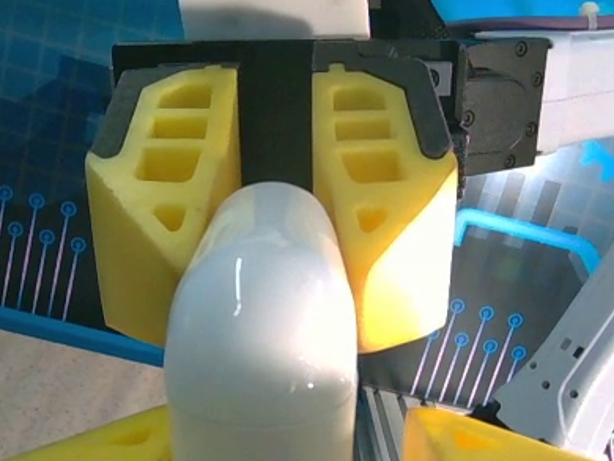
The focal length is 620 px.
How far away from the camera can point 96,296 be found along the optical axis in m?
0.709

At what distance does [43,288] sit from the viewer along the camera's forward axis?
0.706 meters

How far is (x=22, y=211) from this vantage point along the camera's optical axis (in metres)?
0.683

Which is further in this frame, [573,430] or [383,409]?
[383,409]

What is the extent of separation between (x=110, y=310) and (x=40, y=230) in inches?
24.95

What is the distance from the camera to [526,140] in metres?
0.273

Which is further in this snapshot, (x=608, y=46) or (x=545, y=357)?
(x=545, y=357)

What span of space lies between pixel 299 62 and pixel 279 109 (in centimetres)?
1.3

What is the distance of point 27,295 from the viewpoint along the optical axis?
707 millimetres

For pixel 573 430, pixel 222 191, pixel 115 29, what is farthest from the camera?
pixel 115 29

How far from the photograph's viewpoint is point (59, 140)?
66.5 centimetres

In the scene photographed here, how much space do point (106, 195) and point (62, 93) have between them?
2.007ft

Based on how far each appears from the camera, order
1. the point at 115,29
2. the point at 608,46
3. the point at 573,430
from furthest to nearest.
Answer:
the point at 115,29, the point at 573,430, the point at 608,46

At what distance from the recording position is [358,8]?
0.544ft

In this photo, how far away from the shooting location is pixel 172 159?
0.111m

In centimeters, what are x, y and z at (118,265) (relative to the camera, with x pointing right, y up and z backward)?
(-3.3, -0.6, -10.5)

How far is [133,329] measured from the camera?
0.358ft

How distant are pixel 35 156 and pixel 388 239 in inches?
25.95

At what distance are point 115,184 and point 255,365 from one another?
0.054 metres

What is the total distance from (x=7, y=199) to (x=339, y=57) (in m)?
0.640

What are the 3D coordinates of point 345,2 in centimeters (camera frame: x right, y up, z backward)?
(1.0, 6.2, -16.5)

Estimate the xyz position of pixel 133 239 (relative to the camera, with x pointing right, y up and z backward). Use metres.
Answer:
(-0.028, -0.002, -0.099)
